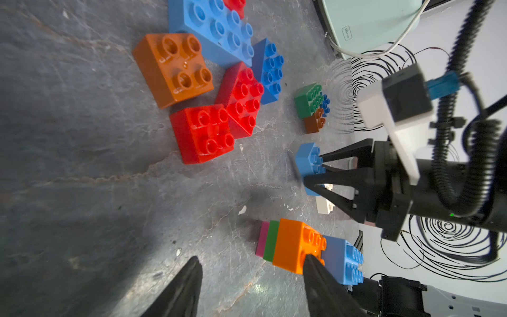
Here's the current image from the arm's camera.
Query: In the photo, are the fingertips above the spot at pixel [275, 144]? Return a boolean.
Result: False
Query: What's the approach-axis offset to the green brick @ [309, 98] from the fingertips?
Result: 20.1 cm
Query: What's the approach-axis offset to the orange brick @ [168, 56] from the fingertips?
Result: 4.1 cm
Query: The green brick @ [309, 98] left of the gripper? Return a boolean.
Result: False
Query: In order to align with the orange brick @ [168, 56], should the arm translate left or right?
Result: Left
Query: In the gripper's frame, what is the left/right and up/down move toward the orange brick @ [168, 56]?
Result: 4.3 cm left; 9.2 cm up
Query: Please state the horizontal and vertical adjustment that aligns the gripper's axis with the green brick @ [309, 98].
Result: 8.3 cm right; 4.8 cm up
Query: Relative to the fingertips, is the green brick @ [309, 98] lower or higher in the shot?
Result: Higher
